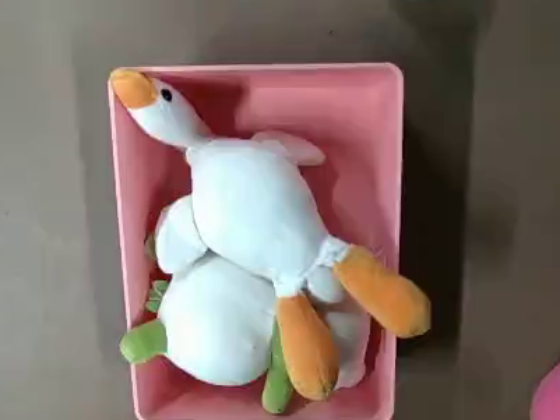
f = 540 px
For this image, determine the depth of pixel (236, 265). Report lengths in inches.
19.1 in
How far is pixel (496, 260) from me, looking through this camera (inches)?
22.0 in
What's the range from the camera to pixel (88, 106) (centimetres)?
55.8 cm
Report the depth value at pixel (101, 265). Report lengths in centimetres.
58.2 cm
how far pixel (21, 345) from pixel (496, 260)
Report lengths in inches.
20.7 in
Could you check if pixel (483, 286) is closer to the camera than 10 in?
no
